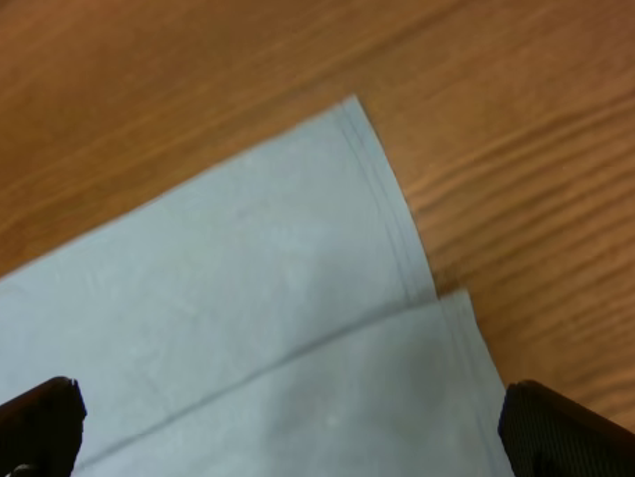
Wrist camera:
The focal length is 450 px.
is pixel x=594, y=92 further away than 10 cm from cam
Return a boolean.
True
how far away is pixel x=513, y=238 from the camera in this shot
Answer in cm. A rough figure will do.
24 cm.
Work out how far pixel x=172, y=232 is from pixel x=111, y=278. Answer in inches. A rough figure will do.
2 in.
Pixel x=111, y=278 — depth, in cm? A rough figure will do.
27 cm.
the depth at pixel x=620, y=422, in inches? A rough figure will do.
9 in.
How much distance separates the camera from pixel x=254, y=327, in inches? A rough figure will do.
10 in.
